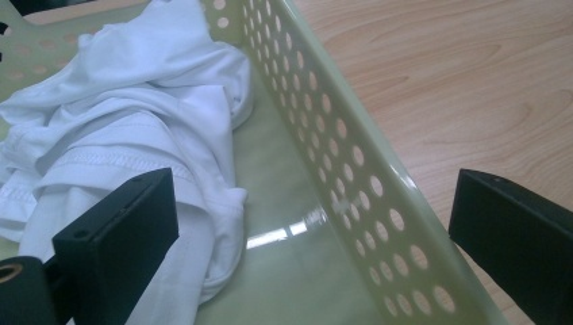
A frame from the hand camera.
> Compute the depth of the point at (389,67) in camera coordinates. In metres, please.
~0.244 m.
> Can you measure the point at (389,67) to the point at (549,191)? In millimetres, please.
~142 mm.
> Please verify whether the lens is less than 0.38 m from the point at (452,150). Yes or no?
Yes.
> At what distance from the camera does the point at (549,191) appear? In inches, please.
~7.6 in.
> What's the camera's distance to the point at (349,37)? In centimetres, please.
~26.0 cm.
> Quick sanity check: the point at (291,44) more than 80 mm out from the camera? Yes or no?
Yes.
